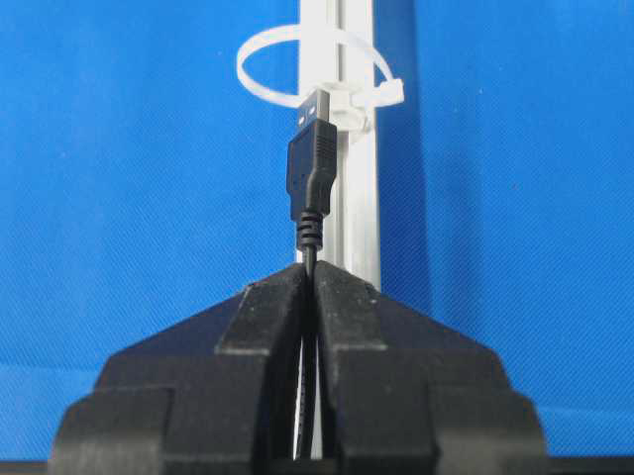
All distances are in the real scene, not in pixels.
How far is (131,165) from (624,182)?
0.662 ft

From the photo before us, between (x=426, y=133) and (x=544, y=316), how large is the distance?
0.290 ft

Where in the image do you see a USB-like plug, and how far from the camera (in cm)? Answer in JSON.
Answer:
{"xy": [312, 174], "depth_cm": 14.8}

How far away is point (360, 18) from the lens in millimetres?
264

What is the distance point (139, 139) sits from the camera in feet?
0.883

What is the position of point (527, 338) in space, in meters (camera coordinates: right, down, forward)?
(0.080, 0.034, 0.239)

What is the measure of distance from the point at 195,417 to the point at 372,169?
6.54 inches

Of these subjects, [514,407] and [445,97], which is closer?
[514,407]

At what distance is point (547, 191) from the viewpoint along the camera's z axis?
0.856 feet

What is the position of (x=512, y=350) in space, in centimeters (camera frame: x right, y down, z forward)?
(7.4, 3.8, 23.7)

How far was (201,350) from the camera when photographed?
98 millimetres

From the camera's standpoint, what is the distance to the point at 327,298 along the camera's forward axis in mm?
121

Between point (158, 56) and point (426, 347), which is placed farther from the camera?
point (158, 56)

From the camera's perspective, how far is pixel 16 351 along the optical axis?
0.236 m

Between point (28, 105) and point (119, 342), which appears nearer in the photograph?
point (119, 342)

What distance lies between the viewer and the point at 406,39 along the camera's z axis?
11.32 inches

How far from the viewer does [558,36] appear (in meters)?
0.288

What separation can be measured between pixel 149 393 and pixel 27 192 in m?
0.204
